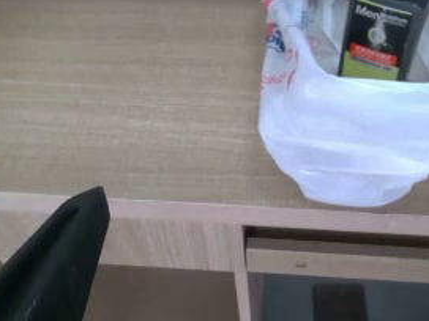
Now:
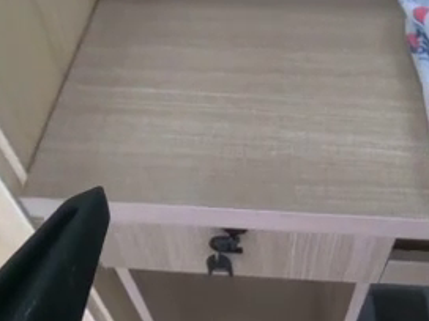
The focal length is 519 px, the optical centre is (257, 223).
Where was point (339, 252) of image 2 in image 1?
[194, 240]
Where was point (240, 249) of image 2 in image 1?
hidden
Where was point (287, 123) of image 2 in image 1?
[135, 112]
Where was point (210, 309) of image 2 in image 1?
[140, 302]
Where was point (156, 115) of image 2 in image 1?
[9, 106]
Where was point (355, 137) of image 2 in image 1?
[199, 126]
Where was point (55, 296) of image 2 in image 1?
on the gripper
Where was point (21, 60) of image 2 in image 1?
out of view
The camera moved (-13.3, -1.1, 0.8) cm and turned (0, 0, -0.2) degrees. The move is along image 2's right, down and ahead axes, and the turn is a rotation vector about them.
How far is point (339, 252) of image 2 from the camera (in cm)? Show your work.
Same point in image 1: (194, 240)
Lens distortion: small
With the camera's turn undone = (194, 240) rotated by (0, 0, 0.2) degrees = (194, 240)
Shift in x = 194 - 339 = -145 px
Pixels from centre = 194 - 257 = -63 px
Depth = (focal length · move right - pixels from centre · move ahead) / shift = (519 · (-13.3) - (-63) · 0.8) / (-145) = (-6902.7 - (-50.4)) / (-145) = -6852.3 / (-145) = 47.3 cm
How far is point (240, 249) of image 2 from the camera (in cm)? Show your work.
Same point in image 1: hidden, so can't triangulate
Estimated depth ≈ 45.2 cm
